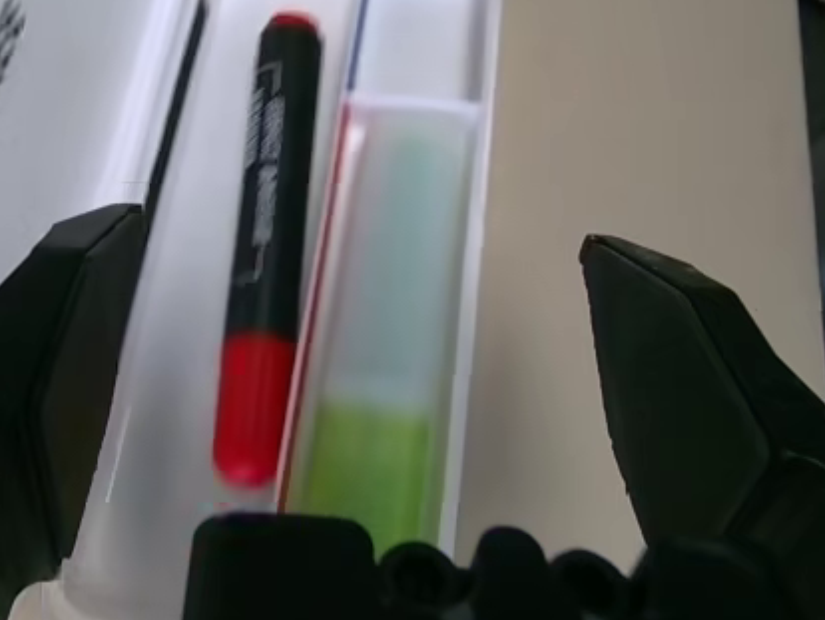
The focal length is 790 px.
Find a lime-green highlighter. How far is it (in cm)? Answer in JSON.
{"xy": [381, 365], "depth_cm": 18.6}
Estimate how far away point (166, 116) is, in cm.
21.4
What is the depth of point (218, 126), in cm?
21.9
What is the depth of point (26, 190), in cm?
17.9
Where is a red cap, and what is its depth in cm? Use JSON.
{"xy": [258, 359], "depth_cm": 18.7}
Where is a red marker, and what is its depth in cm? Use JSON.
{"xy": [262, 315], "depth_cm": 19.0}
